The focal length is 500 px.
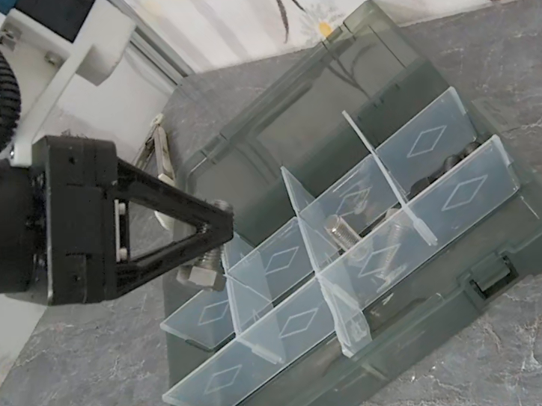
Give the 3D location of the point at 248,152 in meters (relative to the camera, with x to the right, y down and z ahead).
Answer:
(-0.018, -0.051, 0.597)

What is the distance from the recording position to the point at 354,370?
0.987 ft

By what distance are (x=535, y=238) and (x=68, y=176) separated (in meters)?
0.234

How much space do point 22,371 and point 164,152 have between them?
1.003ft

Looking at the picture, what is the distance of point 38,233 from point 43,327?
0.518 m

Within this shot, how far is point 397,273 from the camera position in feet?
1.156

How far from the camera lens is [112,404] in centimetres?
52.5

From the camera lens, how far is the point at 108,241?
249 mm

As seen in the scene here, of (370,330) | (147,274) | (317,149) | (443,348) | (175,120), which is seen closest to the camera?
(147,274)

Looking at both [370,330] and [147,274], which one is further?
[370,330]

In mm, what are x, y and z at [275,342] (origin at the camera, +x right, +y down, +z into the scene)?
(7, 96, 372)

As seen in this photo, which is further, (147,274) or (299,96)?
(299,96)

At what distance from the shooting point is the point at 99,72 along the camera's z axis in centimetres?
27.3

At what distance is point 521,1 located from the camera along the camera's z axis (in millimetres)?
433

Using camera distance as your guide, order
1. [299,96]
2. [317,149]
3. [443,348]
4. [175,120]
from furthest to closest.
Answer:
[175,120] → [299,96] → [317,149] → [443,348]

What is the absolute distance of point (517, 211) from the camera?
1.064 ft

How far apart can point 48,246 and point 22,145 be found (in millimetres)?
67

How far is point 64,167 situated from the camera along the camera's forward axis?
0.235 meters

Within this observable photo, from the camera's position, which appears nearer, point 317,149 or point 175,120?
point 317,149

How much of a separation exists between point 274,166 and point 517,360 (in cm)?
33.0

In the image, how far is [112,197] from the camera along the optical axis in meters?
0.249

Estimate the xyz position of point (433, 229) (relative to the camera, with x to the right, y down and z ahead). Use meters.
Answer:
(0.114, 0.017, 0.335)
